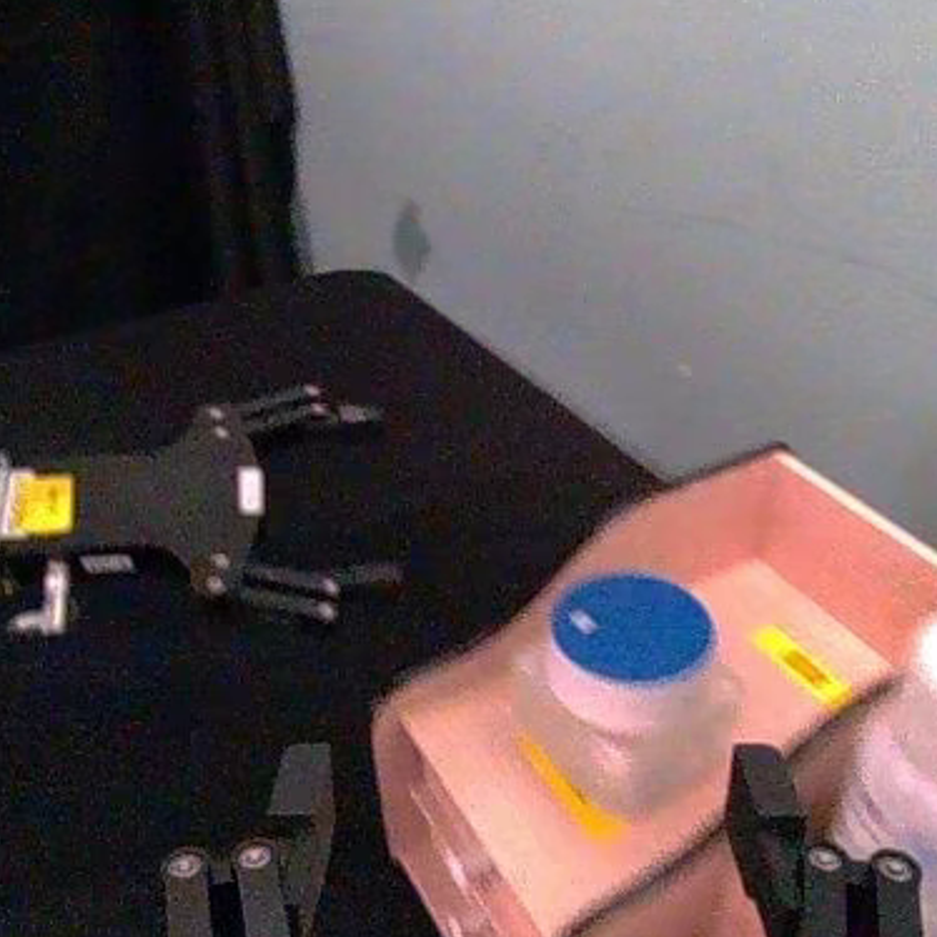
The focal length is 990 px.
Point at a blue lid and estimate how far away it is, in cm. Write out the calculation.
Position in the image: (632, 627)
Edge pixels: (552, 628), (712, 628)
Size in pixels = 712 − 552 = 160 px
Physical size ≈ 5.0 cm
Distance from the camera = focal length × physical size ÷ size in pixels = 990 × 5.0 ÷ 160 = 30.9 cm
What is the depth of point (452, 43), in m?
0.681
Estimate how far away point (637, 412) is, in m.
0.635
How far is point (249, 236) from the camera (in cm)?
101.9
